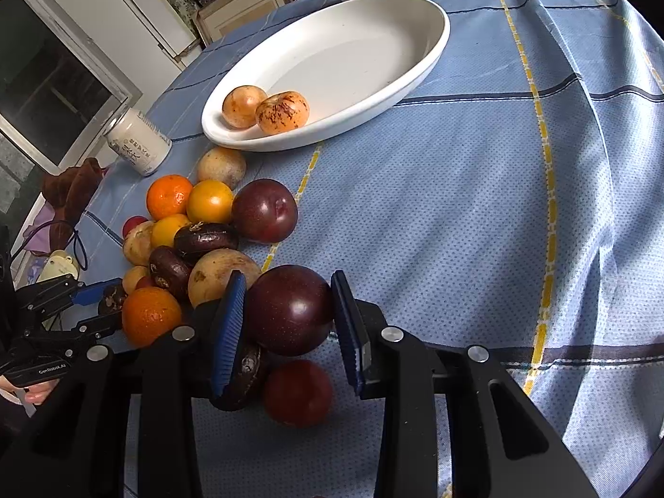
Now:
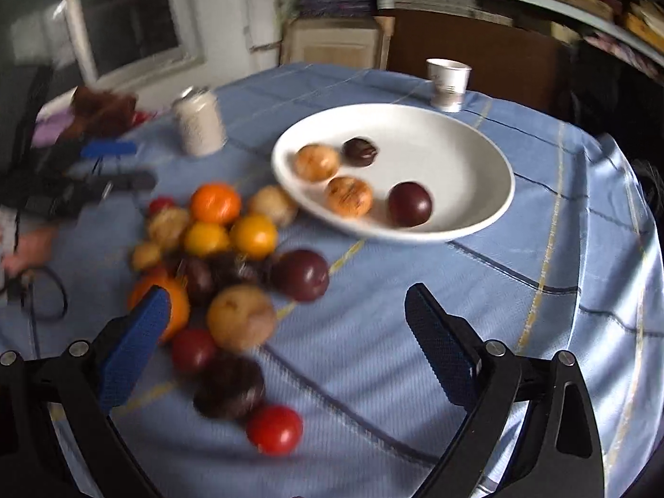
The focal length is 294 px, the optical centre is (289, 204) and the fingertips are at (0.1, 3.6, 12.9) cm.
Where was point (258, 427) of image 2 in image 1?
[276, 402]
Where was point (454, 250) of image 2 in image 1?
[419, 105]
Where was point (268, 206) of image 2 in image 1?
[213, 168]
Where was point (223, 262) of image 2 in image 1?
[183, 240]
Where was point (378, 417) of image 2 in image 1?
[417, 327]
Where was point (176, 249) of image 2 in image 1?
[154, 257]
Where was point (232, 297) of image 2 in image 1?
[198, 268]
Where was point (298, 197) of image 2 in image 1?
[235, 144]
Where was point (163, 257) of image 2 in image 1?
[147, 272]
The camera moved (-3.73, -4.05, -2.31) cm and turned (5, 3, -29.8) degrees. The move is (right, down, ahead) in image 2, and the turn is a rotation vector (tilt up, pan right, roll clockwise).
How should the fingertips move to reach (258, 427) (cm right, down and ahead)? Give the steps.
Same point in image 1: (276, 402)
Lens distortion: too large to triangulate
Estimated depth ≈ 11.6 cm
Right of the camera ≈ -1.6 cm
Down from the camera ≈ 11.2 cm
From the fingertips = (right, down, depth) - fingertips = (-1.6, 11.2, 11.6) - (0.1, 3.6, 12.9) = (-1.7, 7.6, -1.3) cm
Is that point where the fingertips would close? no
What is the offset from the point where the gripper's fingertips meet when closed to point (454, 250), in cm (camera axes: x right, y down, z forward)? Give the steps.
Same point in image 1: (419, 105)
Lens distortion: too large to triangulate
Estimated depth ≈ 21.8 cm
Right of the camera ≈ 13.9 cm
Down from the camera ≈ 3.8 cm
From the fingertips = (right, down, depth) - fingertips = (13.9, 3.8, 21.8) - (0.1, 3.6, 12.9) = (13.8, 0.2, 8.9) cm
Is that point where the fingertips would close? no
